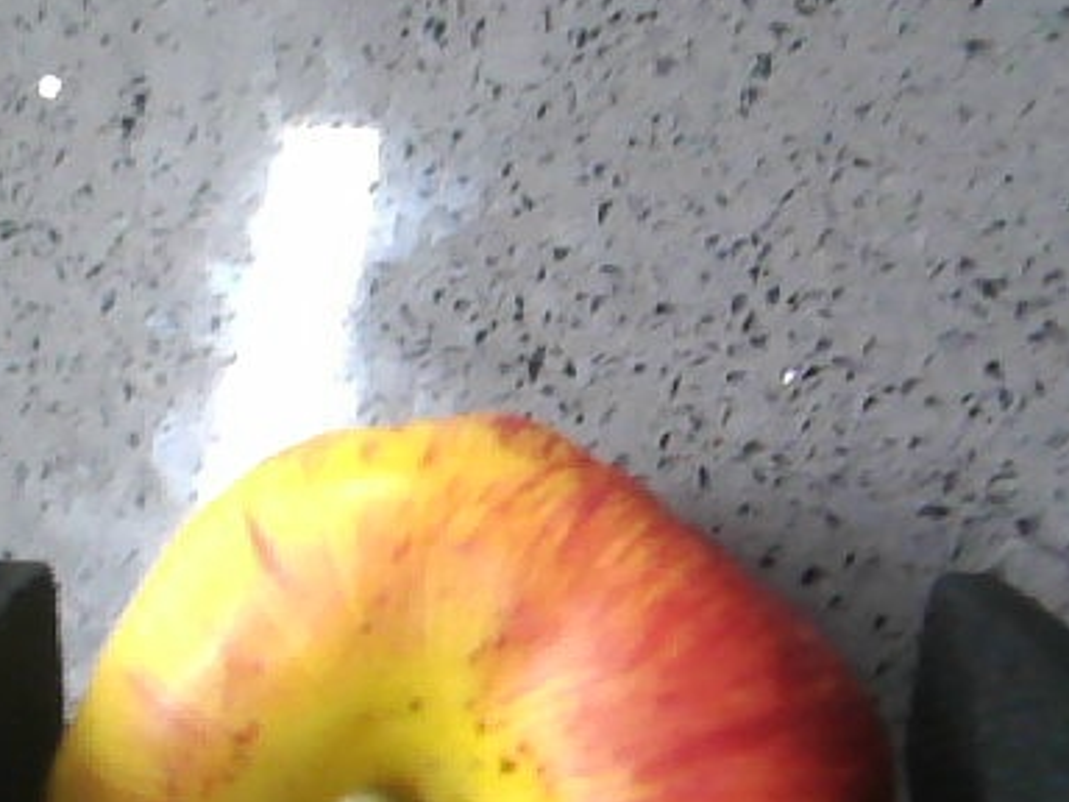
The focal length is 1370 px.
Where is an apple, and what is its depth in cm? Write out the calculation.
Location: (449, 744)
Endpoints: (73, 725), (878, 725)
Size in the image = 878 - 73 = 805 px
Actual size ~ 6.0 cm
Distance = focal length * actual size / size in the image = 1370 * 6.0 / 805 = 10.2 cm
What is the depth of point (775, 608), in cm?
10.3
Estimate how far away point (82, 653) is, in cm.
17.7
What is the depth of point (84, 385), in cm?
18.6
